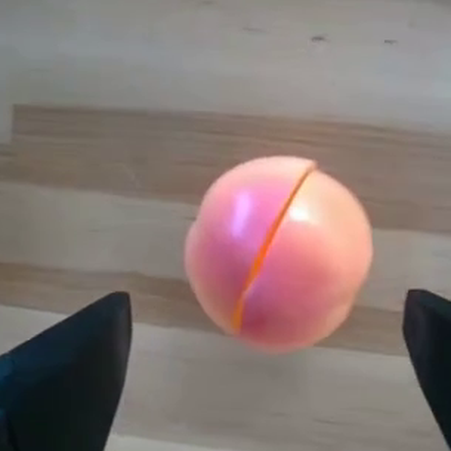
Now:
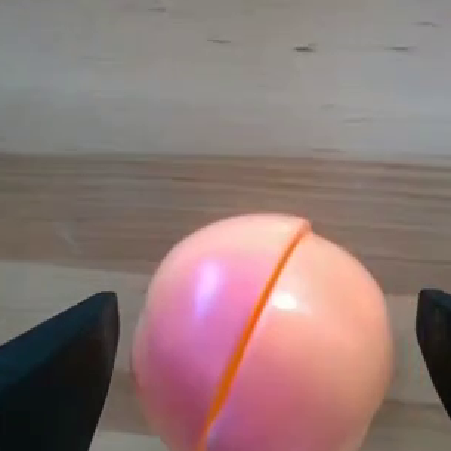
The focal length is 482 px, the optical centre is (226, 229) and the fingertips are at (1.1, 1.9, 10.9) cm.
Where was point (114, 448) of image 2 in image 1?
[159, 340]
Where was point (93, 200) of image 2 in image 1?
[152, 146]
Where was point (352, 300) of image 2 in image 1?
[344, 218]
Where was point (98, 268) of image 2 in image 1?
[154, 198]
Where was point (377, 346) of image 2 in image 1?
[360, 251]
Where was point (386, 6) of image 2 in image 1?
[380, 9]
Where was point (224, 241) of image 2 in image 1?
[256, 172]
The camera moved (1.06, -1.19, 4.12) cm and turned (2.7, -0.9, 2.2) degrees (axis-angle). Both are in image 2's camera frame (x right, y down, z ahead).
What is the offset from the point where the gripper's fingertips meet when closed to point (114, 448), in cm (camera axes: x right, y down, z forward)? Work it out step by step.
Match in image 1: (159, 340)
Lens distortion: small
Corrected for the turn = (159, 340) rotated by (-2.7, 0.9, -2.2) degrees = (171, 366)
Parallax in y = 366 - 448 = -82 px
Pixels from centre = 366 - 229 = 137 px
Depth = (focal length * move down - pixels from centre * move ahead) / parallax = (482 * (-1.19) - 137 * 4.12) / (-82) = (-573.58 - 564.44) / (-82) = -1138.02 / (-82) = 13.9 cm
Right of the camera = (x - centre x) * depth / focal length = (114 - 226) * 13.9 / 482 = -3.2 cm
Down from the camera = (y - centre y) * depth / focal length = (448 - 229) * 13.9 / 482 = 6.3 cm
From the fingertips = (right, down, depth) - fingertips = (-3.2, 6.3, 13.9) - (1.1, 1.9, 10.9) = (-4.3, 4.4, 3.0) cm
Between the fingers? no
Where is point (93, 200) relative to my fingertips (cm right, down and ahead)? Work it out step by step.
Match in image 1: (152, 146)
Lens distortion: small
Corrected for the turn = (152, 146) rotated by (-2.7, 0.9, -2.2) degrees = (158, 172)
Parallax in x = 158 - 93 = 65 px
Pixels from centre = 158 - 226 = -68 px
Depth = (focal length * move right - pixels from centre * move ahead) / parallax = (482 * 1.06 - (-68) * 4.12) / 65 = (510.92 - (-280.16)) / 65 = 791.08 / 65 = 12.2 cm
Right of the camera = (x - centre x) * depth / focal length = (93 - 226) * 12.2 / 482 = -3.4 cm
Down from the camera = (y - centre y) * depth / focal length = (200 - 229) * 12.2 / 482 = -0.7 cm
From the fingertips = (right, down, depth) - fingertips = (-3.4, -0.7, 12.2) - (1.1, 1.9, 10.9) = (-4.5, -2.6, 1.3) cm
Between the fingers? no
